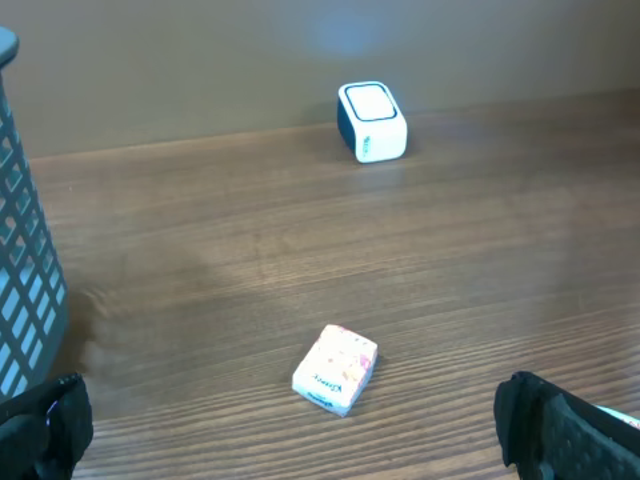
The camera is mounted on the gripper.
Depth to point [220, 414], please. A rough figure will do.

Approximately 39cm.

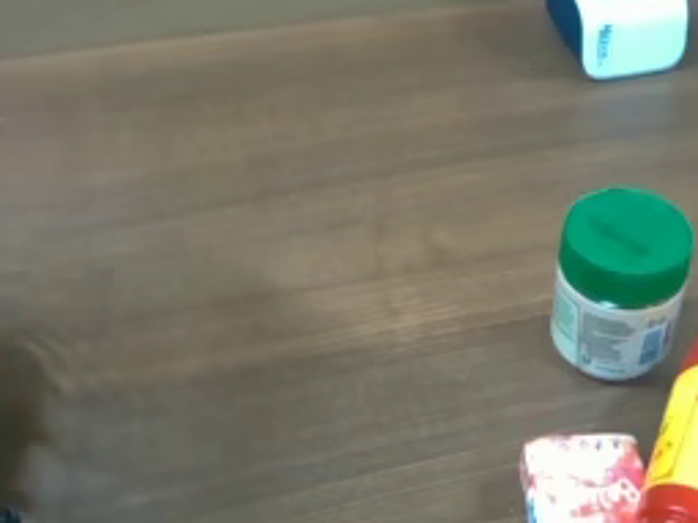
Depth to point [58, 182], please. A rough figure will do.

Approximately 64cm.

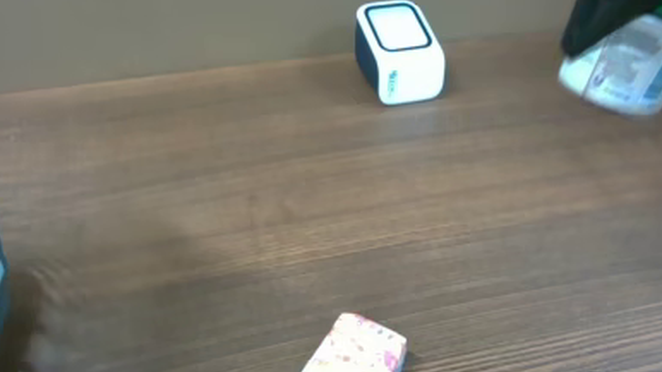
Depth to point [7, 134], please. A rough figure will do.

Approximately 65cm.

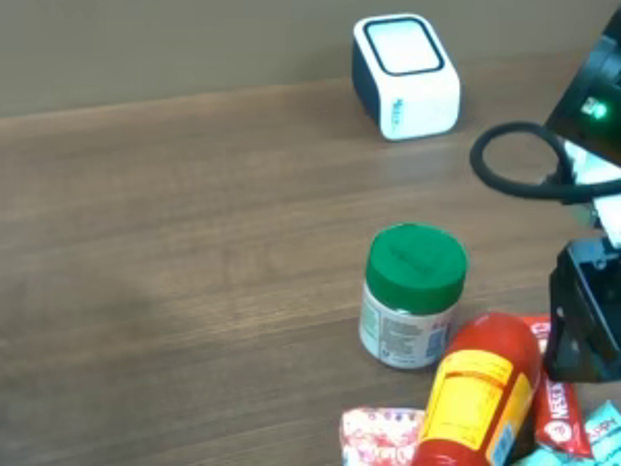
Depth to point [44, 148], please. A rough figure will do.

Approximately 70cm.

